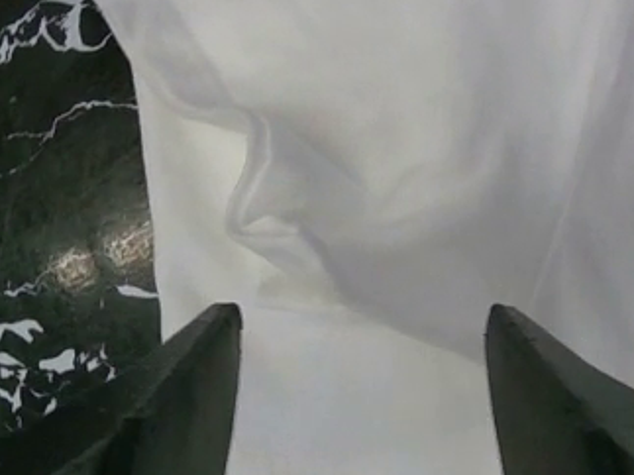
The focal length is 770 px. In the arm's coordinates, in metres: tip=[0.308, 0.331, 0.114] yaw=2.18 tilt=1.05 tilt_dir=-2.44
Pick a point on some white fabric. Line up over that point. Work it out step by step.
White fabric: pixel (460, 10)
Going straight down, the gripper lands at: (413, 337)
Offset right in the picture ≈ 0.018 m
Offset up in the picture ≈ 0.103 m
Picture right, in the arm's axes = (cos(yaw), sin(yaw)) = (cos(2.18), sin(2.18)) = (-0.572, 0.820)
Picture up, in the arm's axes = (-sin(yaw), cos(yaw)) = (-0.820, -0.572)
Move = offset right × picture right + offset up × picture up = 0.018 × (-0.572, 0.820) + 0.103 × (-0.820, -0.572) = (-0.095, -0.044) m
Goal = tip + move = (0.308, 0.331) + (-0.095, -0.044) = (0.213, 0.287) m
Length of the move = √((-0.095)² + (-0.044)²) = 0.105 m
Lined up before moving (within 0.02 m)? 0.105 ≥ 0.02, so no
